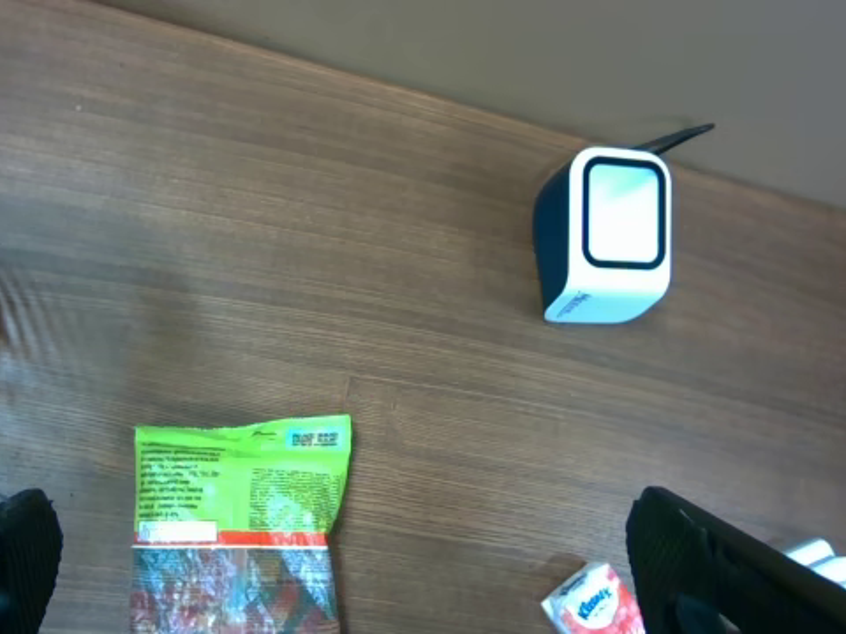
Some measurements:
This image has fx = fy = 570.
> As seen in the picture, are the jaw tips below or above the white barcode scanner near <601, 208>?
below
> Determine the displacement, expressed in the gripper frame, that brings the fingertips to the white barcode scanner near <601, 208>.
right: 19.4 cm / down: 4.2 cm / forward: 35.0 cm
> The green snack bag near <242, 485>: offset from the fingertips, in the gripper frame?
left: 6.4 cm / down: 18.2 cm / forward: 20.8 cm
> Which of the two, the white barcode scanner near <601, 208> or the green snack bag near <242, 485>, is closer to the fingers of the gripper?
the green snack bag
